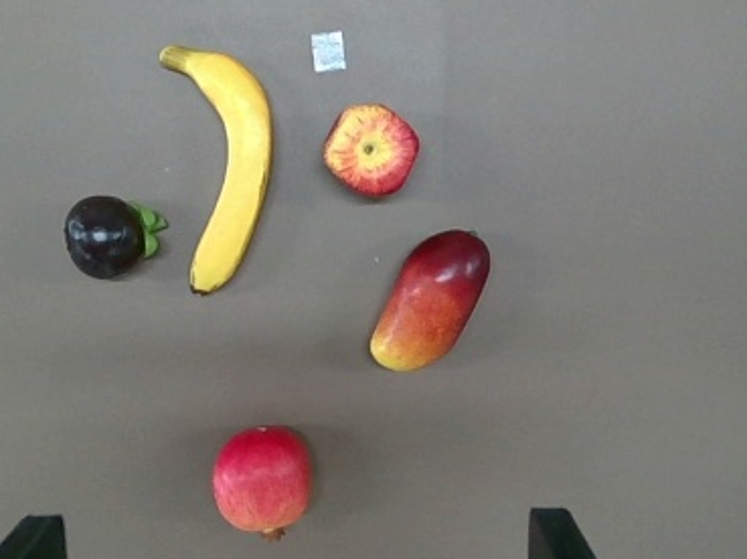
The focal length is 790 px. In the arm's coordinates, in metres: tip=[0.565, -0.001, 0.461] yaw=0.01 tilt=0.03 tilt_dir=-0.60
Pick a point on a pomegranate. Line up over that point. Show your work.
Pomegranate: pixel (262, 478)
Going straight down, the gripper lands at: (326, 250)
Offset right in the image ~ -0.050 m
Offset up in the image ~ -0.164 m
Image right, in the arm's axes = (cos(yaw), sin(yaw)) = (cos(0.01), sin(0.01)) = (1.000, 0.010)
Image up, in the arm's axes = (-sin(yaw), cos(yaw)) = (-0.010, 1.000)
Move = offset right * image right + offset up * image up = -0.050 * (1.000, 0.010) + (-0.164) * (-0.010, 1.000) = (-0.048, -0.165) m
New position = tip + move = (0.565, -0.001) + (-0.048, -0.165) = (0.517, -0.166) m
Length of the move = sqrt((-0.048)**2 + (-0.165)**2) = 0.172 m
Lined up to begin with (within 0.02 m)? 0.172 >= 0.02, so no
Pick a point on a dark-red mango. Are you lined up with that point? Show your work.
Dark-red mango: pixel (428, 300)
Going straight down, the gripper lands at: (326, 250)
Offset right in the image ~ 0.076 m
Offset up in the image ~ -0.033 m
Image right, in the arm's axes = (cos(yaw), sin(yaw)) = (cos(0.01), sin(0.01)) = (1.000, 0.010)
Image up, in the arm's axes = (-sin(yaw), cos(yaw)) = (-0.010, 1.000)
Move = offset right * image right + offset up * image up = 0.076 * (1.000, 0.010) + (-0.033) * (-0.010, 1.000) = (0.076, -0.032) m
New position = tip + move = (0.565, -0.001) + (0.076, -0.032) = (0.641, -0.033) m
Length of the move = sqrt(0.076**2 + (-0.032)**2) = 0.082 m
Lined up (within 0.02 m)? 0.082 >= 0.02, so no
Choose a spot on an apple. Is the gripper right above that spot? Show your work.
Apple: pixel (371, 150)
Going straight down, the gripper lands at: (326, 250)
Offset right in the image ~ 0.035 m
Offset up in the image ~ 0.079 m
Image right, in the arm's axes = (cos(yaw), sin(yaw)) = (cos(0.01), sin(0.01)) = (1.000, 0.010)
Image up, in the arm's axes = (-sin(yaw), cos(yaw)) = (-0.010, 1.000)
Move = offset right * image right + offset up * image up = 0.035 * (1.000, 0.010) + 0.079 * (-0.010, 1.000) = (0.034, 0.079) m
New position = tip + move = (0.565, -0.001) + (0.034, 0.079) = (0.599, 0.078) m
Length of the move = sqrt(0.034**2 + 0.079**2) = 0.086 m
Lined up (within 0.02 m)? 0.086 >= 0.02, so no
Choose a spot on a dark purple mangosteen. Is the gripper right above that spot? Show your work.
Dark purple mangosteen: pixel (106, 235)
Going straight down, the gripper lands at: (326, 250)
Offset right in the image ~ -0.160 m
Offset up in the image ~ 0.020 m
Image right, in the arm's axes = (cos(yaw), sin(yaw)) = (cos(0.01), sin(0.01)) = (1.000, 0.010)
Image up, in the arm's axes = (-sin(yaw), cos(yaw)) = (-0.010, 1.000)
Move = offset right * image right + offset up * image up = -0.160 * (1.000, 0.010) + 0.020 * (-0.010, 1.000) = (-0.160, 0.018) m
New position = tip + move = (0.565, -0.001) + (-0.160, 0.018) = (0.405, 0.017) m
Length of the move = sqrt((-0.160)**2 + 0.018**2) = 0.161 m
Lined up (within 0.02 m)? 0.161 >= 0.02, so no
